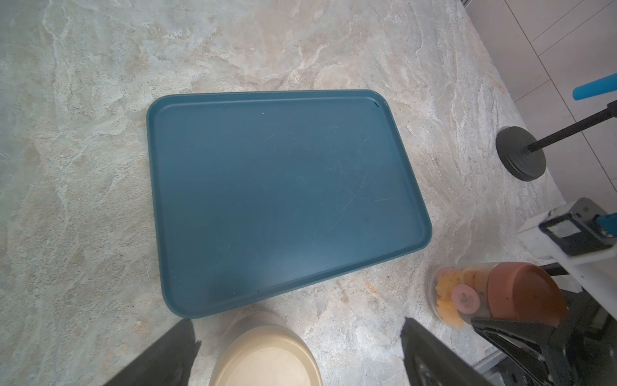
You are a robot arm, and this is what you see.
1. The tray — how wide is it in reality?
About 26.9 centimeters.
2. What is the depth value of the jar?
It's about 28.5 centimeters away.
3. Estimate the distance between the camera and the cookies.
I'd estimate 27.5 centimeters.
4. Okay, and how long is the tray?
About 37.9 centimeters, I think.
